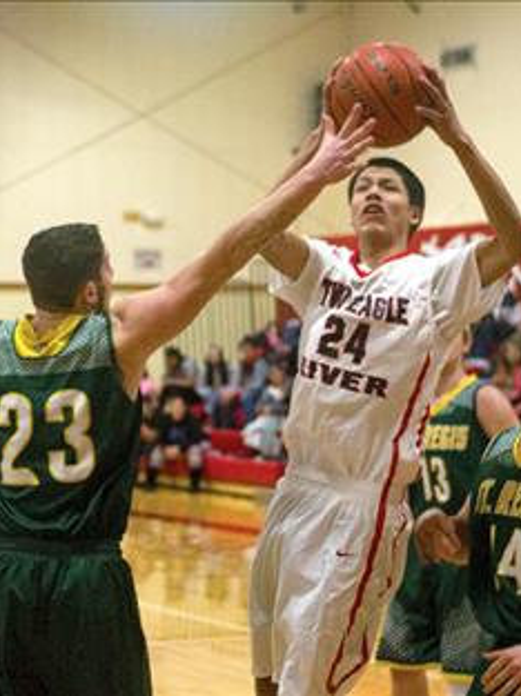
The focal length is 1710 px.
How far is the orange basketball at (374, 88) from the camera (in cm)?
460.2
